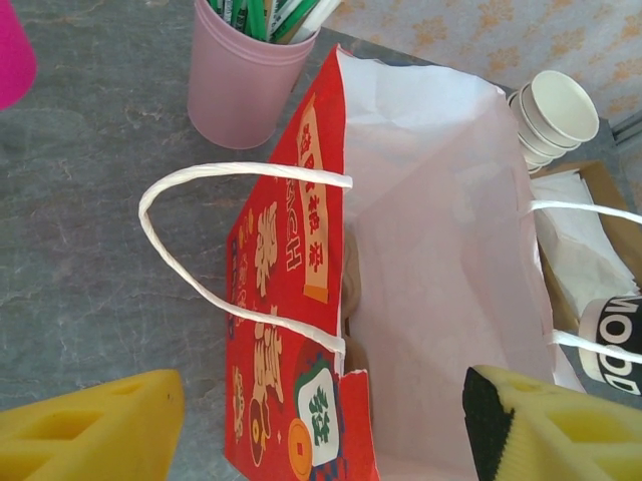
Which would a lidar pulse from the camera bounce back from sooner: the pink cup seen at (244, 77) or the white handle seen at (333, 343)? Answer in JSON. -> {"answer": "the white handle"}
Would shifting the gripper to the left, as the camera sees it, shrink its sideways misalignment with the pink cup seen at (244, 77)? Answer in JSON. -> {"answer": "yes"}
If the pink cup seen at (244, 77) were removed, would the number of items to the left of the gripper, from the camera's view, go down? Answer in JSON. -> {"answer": "yes"}
